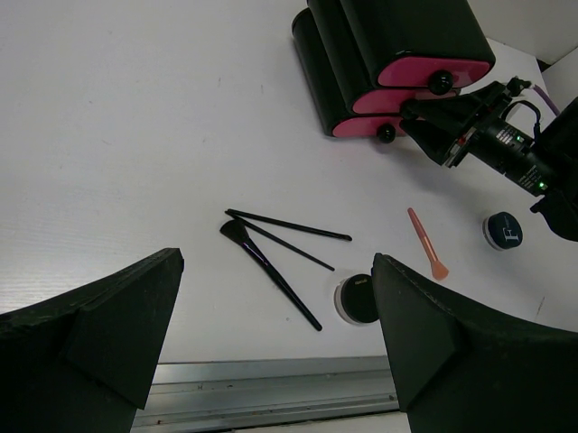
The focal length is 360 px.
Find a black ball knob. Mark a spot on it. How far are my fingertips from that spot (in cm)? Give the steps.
Where the fingertips would meet: at (274, 259), depth ≈ 14.9 cm
Black ball knob: at (442, 82), depth ≈ 43.6 cm
Ahead = object depth - fingertip depth = 43.6 - 14.9 = 28.7 cm
Right of the fingertips ≈ 19.6 cm
Down from the fingertips ≈ -18.7 cm
Distance = √(ahead² + right² + down²) = √(28.7² + 19.6² + (-18.7)²) = 39.5 cm
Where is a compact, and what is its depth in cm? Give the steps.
Position in the image: (359, 299)
Opposite edges: (350, 277), (359, 324)
Span in pixels = √((359 - 350)² + (324 - 277)²) = 48 px
Real span ≈ 5.8 cm
Depth = focal length × real span / span in pixels = 360 × 5.8 / 48 = 43.5 cm
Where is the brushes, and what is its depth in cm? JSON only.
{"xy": [271, 271], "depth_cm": 43.0}
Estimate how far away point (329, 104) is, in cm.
51.1
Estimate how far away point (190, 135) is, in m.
0.458
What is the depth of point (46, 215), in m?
0.367
